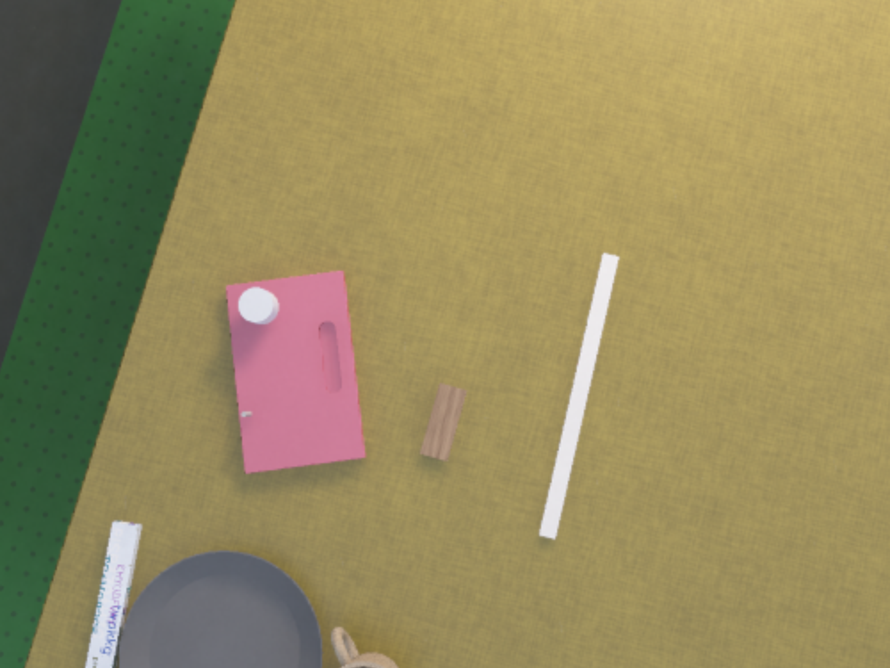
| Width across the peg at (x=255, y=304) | 3.2 cm |
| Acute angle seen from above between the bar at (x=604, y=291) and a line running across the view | 76° |
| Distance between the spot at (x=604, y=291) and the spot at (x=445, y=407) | 18.8 cm |
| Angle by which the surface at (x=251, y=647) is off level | 0° |
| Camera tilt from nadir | 4° |
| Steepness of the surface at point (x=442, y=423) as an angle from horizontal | 0° |
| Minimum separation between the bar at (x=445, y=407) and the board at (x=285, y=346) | 5.2 cm |
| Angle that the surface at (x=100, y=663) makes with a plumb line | 90° |
